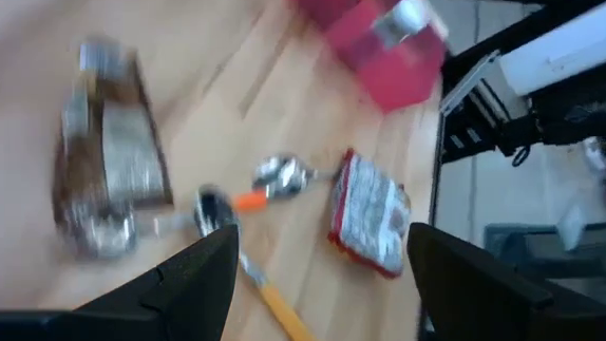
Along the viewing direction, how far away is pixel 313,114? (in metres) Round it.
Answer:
0.42
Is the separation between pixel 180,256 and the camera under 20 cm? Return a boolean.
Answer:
True
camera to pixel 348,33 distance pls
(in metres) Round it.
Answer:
0.46
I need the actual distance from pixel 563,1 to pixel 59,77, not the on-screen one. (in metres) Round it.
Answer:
0.71
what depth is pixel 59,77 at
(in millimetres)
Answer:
242
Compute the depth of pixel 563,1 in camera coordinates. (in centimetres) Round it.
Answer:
57
